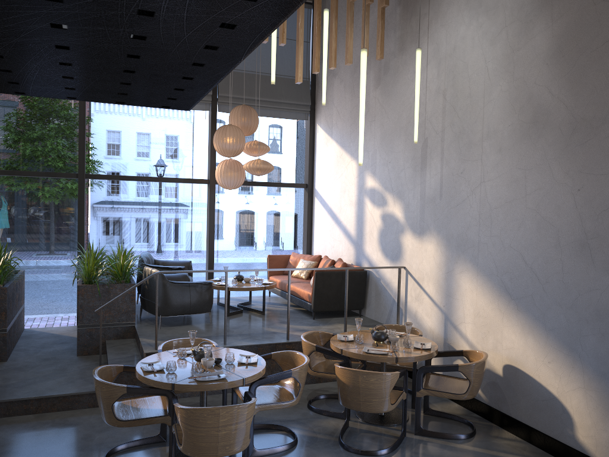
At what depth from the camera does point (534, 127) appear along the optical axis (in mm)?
4871

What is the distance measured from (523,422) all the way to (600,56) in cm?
331

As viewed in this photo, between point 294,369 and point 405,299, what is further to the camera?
point 405,299

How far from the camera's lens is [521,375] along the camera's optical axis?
16.4 feet

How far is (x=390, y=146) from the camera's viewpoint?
723 centimetres

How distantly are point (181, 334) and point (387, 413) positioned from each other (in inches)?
104

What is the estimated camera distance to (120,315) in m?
6.82

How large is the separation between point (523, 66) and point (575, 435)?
333 cm

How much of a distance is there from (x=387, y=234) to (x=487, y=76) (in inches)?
101

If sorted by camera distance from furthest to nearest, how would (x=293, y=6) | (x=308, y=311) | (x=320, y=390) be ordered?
(x=308, y=311), (x=320, y=390), (x=293, y=6)

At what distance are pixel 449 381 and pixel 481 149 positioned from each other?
7.88 feet

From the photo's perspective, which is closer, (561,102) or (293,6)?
(293,6)

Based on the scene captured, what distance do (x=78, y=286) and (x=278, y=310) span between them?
291 centimetres

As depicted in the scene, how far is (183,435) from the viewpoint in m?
3.61

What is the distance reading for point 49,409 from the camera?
5.29 m

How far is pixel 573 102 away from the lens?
14.7 feet

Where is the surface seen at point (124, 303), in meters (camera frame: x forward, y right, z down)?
(6.83, -2.33, 0.97)

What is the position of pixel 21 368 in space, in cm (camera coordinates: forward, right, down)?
(610, -327, 162)

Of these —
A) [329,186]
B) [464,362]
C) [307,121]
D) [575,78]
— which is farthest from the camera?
[307,121]

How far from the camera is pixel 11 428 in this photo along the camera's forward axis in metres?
4.89

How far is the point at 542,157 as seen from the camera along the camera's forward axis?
15.7ft

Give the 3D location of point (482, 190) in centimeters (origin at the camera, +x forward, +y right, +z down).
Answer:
(552, 186, -40)

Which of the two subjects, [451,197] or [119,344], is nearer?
[451,197]
